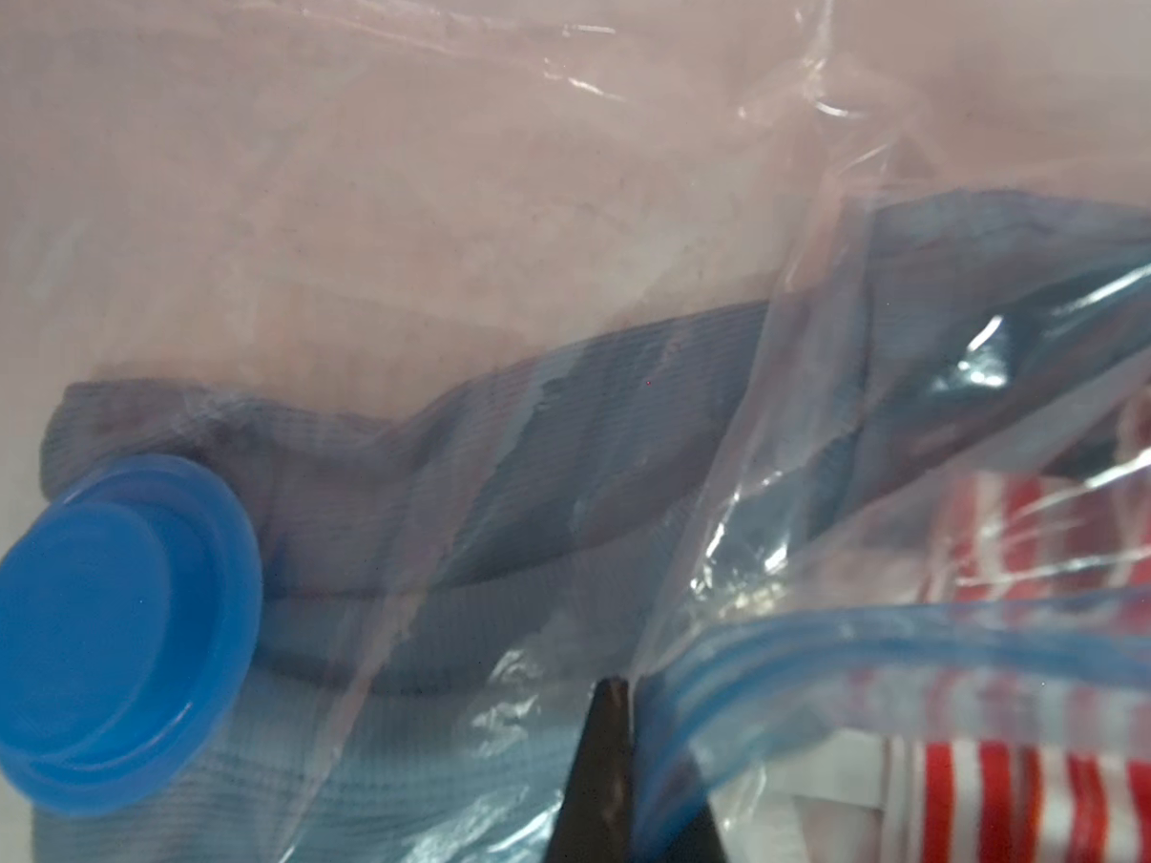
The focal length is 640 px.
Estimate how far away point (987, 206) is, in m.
0.134
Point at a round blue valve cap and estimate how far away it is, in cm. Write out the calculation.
Pixel: (108, 638)
Opposite edges: (17, 542), (218, 724)
Apparent size = √((218 − 17)² + (724 − 542)²) = 271 px
Real size ≈ 4.3 cm
Distance = focal length × real size / apparent size = 640 × 4.3 / 271 = 10.2 cm
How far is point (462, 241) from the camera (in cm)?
13.8
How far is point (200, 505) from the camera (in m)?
0.116
